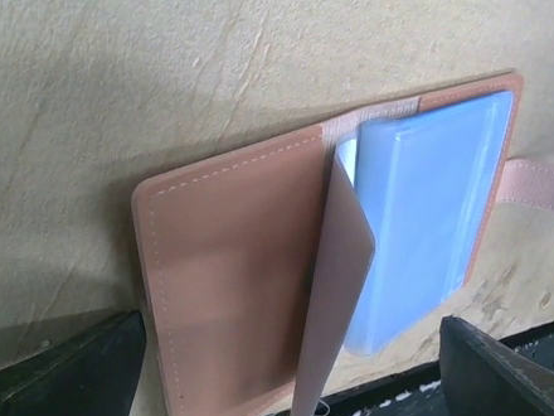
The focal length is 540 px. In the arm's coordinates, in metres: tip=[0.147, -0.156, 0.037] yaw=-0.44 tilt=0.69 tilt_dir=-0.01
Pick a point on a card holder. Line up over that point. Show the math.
Card holder: pixel (256, 243)
Going straight down, the gripper lands at: (248, 287)
Offset right in the image ≈ 0.003 m
Offset up in the image ≈ 0.015 m
Image right, in the arm's axes = (cos(yaw), sin(yaw)) = (cos(-0.44), sin(-0.44)) = (0.905, -0.426)
Image up, in the arm's axes = (-sin(yaw), cos(yaw)) = (0.426, 0.905)
Move = offset right · image right + offset up · image up = 0.003 · (0.905, -0.426) + 0.015 · (0.426, 0.905) = (0.009, 0.012) m
New position = tip + move = (0.147, -0.156) + (0.009, 0.012) = (0.156, -0.144) m
Length of the move = √(0.009² + 0.012²) = 0.015 m
Lined up to begin with (within 0.02 m)? 0.015 < 0.02, so yes
